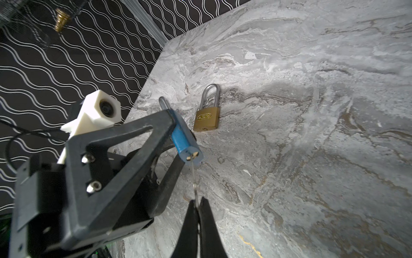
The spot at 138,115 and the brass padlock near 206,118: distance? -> 33.0 centimeters.
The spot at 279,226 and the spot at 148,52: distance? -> 77.8 centimeters.
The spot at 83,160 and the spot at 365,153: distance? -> 27.2 centimeters.
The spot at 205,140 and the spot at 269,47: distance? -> 23.4 centimeters.
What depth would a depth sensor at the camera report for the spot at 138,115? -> 53.1 centimeters.
